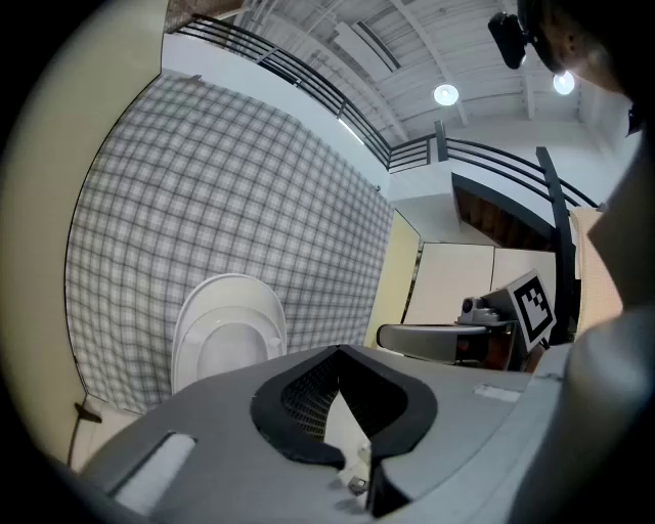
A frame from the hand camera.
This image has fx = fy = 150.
Input: Which one is farther, camera-wise: pixel (241, 336) or pixel (407, 259)?
Output: Pixel (407, 259)
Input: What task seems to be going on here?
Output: A gripper seems to be working near a white toilet-like fixture, though the exact task isn't clear.
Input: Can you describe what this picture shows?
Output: A fisheye view from a grey gripper with black mesh fingers shows a rounded white fixture by a checked surface, with dark railings and a white ceiling with lights beyond.
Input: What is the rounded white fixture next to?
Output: A grey and white checked surface
Input: Depth of the spot at (230, 335) from the viewer?
Output: 0.43 m
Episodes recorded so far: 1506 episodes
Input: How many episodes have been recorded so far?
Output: 1506 episodes
Input: Looking at this photo, what's the depth of pixel (361, 182)?
Output: 1.03 m
